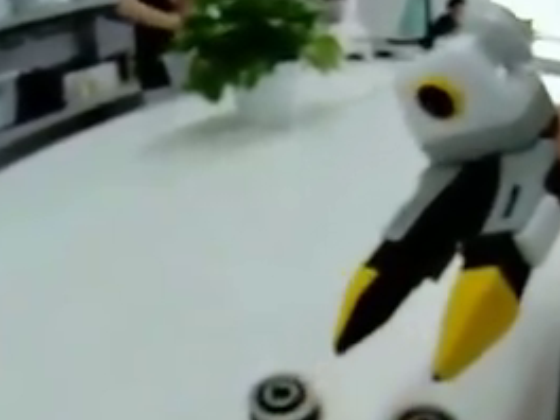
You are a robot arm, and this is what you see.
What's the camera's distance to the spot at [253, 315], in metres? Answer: 0.357 metres.
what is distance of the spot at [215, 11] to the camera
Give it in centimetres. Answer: 82.9 centimetres.
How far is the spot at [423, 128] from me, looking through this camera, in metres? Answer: 0.240 metres.
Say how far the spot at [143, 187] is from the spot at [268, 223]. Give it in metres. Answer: 0.267 metres.
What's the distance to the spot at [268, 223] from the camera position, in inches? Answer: 19.9 inches.
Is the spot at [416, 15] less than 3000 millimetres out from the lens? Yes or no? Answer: Yes.
